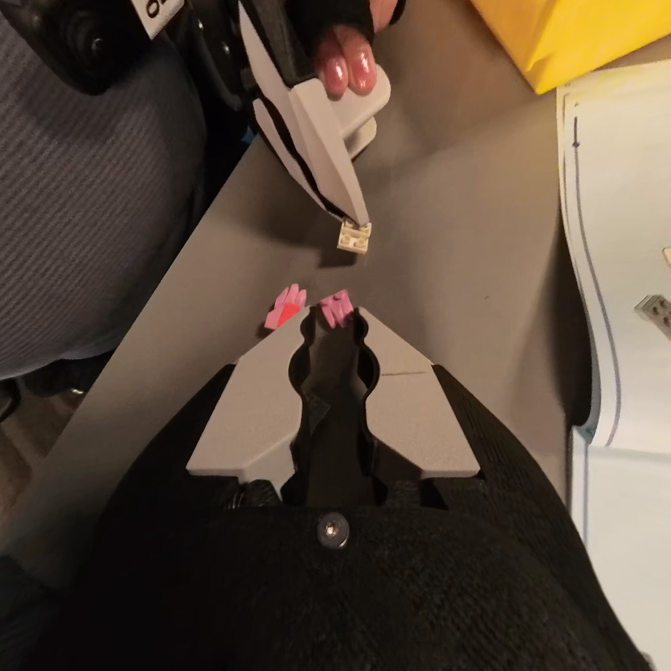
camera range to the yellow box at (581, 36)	0.12 metres.
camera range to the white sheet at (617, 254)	0.12 metres.
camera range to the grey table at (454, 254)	0.15 metres.
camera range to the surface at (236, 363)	0.10 metres.
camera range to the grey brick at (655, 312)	0.11 metres.
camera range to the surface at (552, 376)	0.13 metres.
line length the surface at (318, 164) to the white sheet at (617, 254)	0.14 metres.
